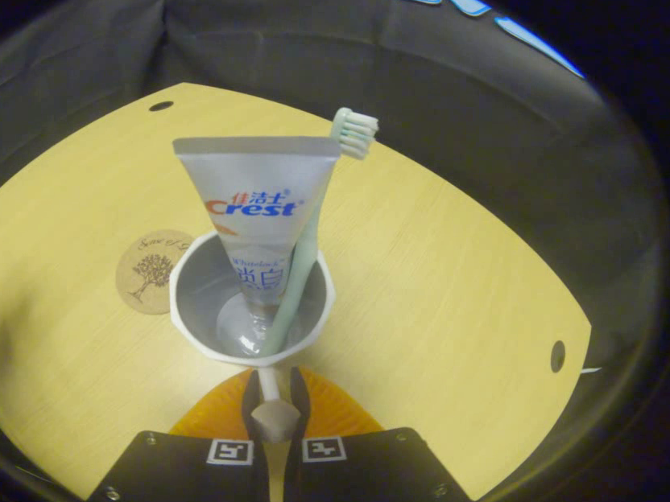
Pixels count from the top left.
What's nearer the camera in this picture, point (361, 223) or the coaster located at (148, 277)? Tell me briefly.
Closer: the coaster located at (148, 277)

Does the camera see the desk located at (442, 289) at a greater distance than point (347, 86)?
No.

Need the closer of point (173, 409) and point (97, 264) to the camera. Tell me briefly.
Point (173, 409), by the look of it.

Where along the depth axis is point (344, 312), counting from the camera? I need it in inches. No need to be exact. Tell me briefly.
Looks like 9 in.

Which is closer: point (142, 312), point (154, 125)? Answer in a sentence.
That would be point (142, 312).

